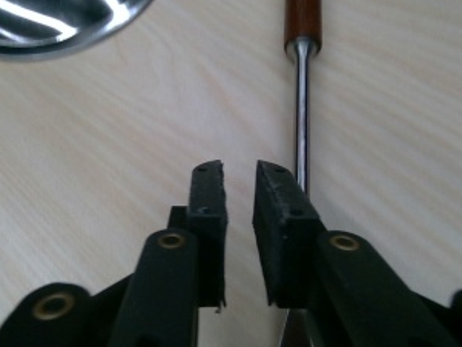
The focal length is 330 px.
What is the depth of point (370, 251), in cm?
6.6
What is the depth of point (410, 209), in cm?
13.7
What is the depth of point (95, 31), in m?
0.18
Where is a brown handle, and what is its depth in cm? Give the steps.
Position in the image: (297, 20)
Endpoints: (286, 15), (320, 15)
Apparent size = 320 - 286 = 34 px
True size: about 1.6 cm
Distance from the camera = focal length * true size / apparent size = 330 * 1.6 / 34 = 15.5 cm
